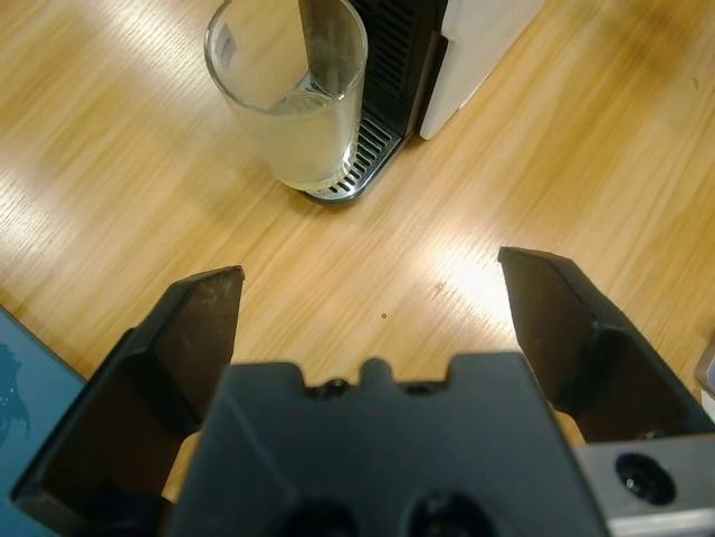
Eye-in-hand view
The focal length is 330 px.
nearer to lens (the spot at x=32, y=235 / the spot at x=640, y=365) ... spot at x=640, y=365
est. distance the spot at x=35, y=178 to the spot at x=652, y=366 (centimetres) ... 36.7
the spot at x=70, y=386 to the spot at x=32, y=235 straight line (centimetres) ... 11.5
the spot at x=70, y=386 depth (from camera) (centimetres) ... 22.3
